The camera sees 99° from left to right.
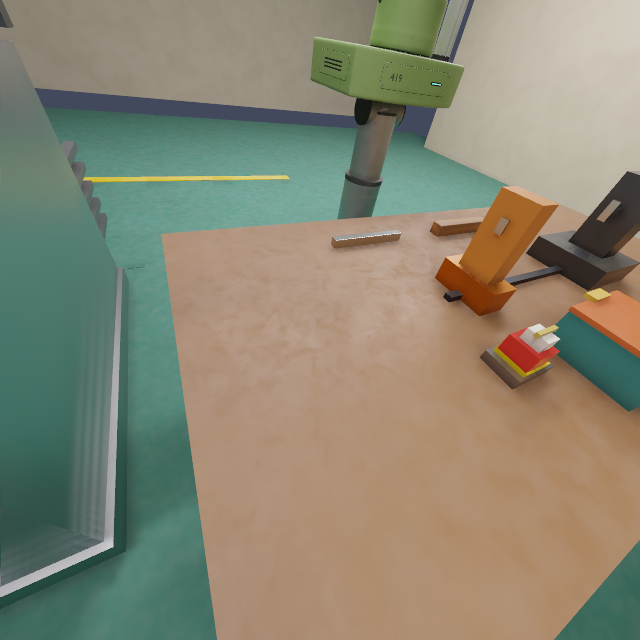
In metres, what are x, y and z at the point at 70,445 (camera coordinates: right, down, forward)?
(-0.580, 0.292, 0.634)

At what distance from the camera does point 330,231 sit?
0.653 m

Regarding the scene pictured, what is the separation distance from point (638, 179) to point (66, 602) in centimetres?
159.0

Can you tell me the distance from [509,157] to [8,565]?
5488 mm

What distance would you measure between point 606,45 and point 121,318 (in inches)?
200.86

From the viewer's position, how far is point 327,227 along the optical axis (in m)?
0.665

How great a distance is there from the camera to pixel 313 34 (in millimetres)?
5336

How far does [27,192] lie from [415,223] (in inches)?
40.34

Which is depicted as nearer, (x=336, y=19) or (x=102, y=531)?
(x=102, y=531)

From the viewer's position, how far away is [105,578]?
69.6cm

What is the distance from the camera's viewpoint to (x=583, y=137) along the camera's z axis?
316.3cm

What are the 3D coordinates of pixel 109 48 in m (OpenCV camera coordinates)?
(-3.402, -4.387, 4.408)

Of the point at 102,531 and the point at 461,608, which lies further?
the point at 102,531

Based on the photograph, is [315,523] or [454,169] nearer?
[315,523]

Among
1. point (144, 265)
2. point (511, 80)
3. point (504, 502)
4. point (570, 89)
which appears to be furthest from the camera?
point (511, 80)

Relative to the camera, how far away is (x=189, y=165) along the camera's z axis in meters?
2.837

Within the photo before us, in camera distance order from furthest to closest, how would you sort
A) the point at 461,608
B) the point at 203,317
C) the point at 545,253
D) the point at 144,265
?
the point at 144,265 → the point at 545,253 → the point at 203,317 → the point at 461,608

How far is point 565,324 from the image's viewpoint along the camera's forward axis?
430 mm

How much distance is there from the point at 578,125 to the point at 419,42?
13.199 feet

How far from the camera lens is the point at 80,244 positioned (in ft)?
3.220

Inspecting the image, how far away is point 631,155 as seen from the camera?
112.88 inches

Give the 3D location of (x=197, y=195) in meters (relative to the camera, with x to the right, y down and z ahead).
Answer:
(-1.058, -1.075, 2.355)

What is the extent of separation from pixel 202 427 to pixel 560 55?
5.228m
